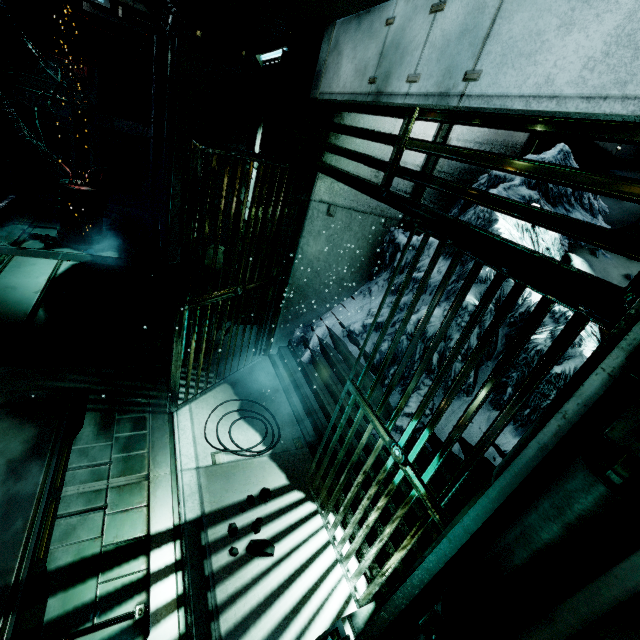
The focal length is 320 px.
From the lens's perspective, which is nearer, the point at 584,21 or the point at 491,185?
the point at 584,21

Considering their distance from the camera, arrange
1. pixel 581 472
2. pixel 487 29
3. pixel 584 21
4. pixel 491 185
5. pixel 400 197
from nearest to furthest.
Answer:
pixel 581 472, pixel 584 21, pixel 487 29, pixel 400 197, pixel 491 185

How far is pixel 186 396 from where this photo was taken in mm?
3943

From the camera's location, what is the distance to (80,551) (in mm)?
2529

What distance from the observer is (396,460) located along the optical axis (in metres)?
2.34

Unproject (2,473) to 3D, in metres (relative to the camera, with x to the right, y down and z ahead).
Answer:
(-2.80, 1.35, 2.82)

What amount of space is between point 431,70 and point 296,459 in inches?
151

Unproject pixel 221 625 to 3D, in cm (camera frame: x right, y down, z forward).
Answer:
(-74, 229, 240)

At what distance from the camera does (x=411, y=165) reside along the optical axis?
4.54m

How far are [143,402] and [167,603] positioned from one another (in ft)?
6.94

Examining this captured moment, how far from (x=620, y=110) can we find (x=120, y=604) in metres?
4.03

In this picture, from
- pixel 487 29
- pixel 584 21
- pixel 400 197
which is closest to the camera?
pixel 584 21

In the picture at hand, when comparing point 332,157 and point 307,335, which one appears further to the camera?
point 307,335

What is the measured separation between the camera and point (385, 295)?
8.19 feet

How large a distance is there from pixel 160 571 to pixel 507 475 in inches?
110

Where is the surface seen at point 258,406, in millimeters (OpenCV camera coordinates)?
(-839, 1181, 4367)

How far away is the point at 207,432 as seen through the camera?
12.4ft

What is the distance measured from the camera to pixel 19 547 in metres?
2.44

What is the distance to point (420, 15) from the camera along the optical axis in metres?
2.13

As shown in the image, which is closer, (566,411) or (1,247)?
(566,411)

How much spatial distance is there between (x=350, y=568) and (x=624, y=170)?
339 inches

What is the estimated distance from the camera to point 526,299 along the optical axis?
317cm

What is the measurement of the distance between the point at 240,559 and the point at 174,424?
64.8 inches
